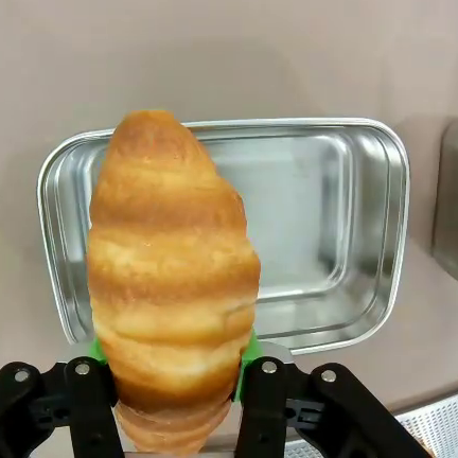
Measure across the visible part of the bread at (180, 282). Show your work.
Actual size ~ 5.0 cm
Edges: (87, 282), (259, 282)
Apparent size = 259 - 87 = 172 px
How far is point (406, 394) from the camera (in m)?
0.281
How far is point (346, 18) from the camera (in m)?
0.200
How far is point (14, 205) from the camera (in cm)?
23.2
